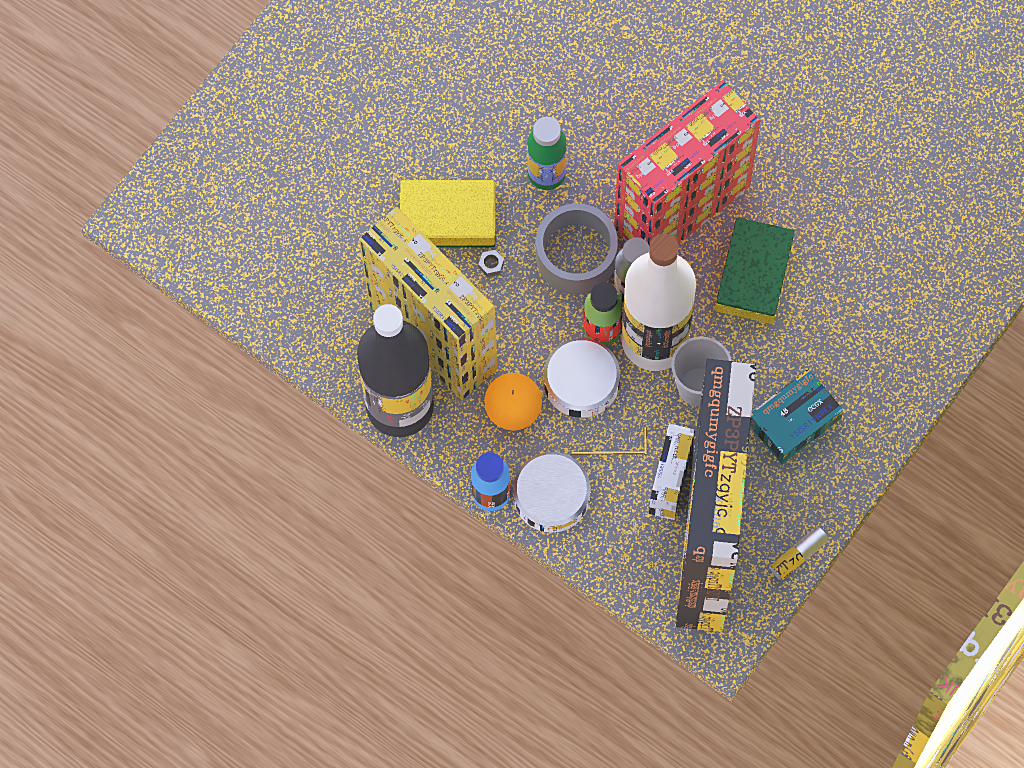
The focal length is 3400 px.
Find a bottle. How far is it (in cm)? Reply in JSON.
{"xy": [657, 305], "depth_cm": 361.9}
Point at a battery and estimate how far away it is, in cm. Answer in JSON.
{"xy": [799, 553], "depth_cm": 372.2}
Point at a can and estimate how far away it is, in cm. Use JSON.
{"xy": [551, 492], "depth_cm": 373.2}
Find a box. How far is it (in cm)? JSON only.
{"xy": [671, 471], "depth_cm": 370.0}
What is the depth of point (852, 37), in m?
3.93
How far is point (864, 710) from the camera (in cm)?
446.1
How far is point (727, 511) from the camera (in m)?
3.43
